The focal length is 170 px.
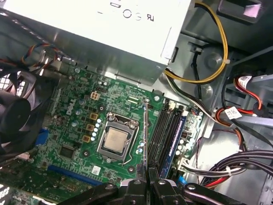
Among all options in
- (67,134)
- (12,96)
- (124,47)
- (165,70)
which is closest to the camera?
(124,47)

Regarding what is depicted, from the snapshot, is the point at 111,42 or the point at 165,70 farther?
the point at 165,70

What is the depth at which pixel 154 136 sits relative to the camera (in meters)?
0.261

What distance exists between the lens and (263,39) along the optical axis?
210 mm

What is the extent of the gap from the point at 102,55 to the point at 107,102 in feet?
0.368

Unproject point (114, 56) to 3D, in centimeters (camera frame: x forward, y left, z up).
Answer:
(15.1, 1.9, 4.4)

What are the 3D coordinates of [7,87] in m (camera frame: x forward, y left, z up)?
(0.165, 0.127, 0.017)

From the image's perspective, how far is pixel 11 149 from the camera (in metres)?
0.180

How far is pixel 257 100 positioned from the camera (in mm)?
191

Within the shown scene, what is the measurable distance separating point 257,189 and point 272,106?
0.141m

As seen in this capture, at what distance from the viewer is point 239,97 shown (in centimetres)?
26.9

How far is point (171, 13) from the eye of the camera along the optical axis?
0.123 metres

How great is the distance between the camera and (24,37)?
0.182m

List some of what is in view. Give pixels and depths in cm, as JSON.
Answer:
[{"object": "processor socket", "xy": [115, 141], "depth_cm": 25.9}]

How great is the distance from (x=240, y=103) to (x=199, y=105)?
71mm

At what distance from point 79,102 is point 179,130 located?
15.6 cm

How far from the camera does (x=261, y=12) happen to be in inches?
4.94

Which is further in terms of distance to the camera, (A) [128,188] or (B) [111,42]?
(B) [111,42]
